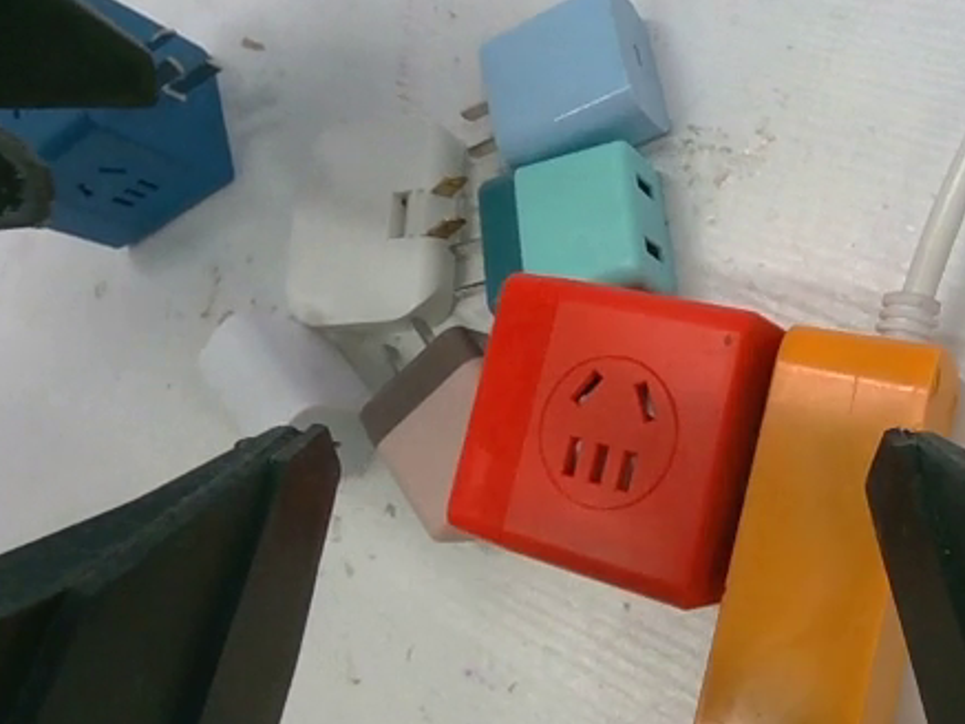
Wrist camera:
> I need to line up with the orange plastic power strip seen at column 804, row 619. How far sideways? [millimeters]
right 38
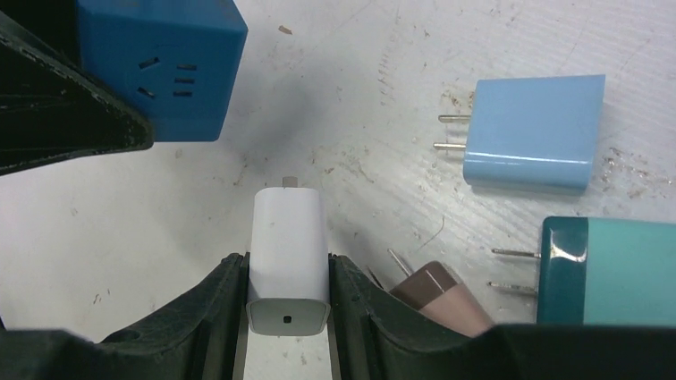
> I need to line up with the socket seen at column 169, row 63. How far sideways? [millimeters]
left 44
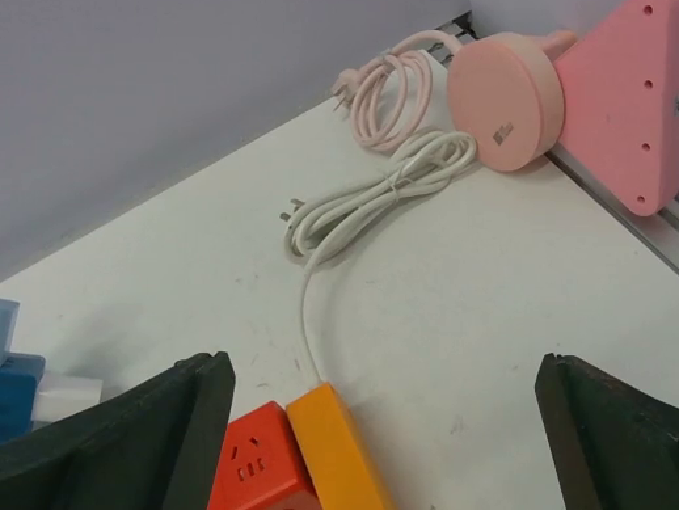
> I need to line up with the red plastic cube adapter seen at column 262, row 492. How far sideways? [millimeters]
left 69
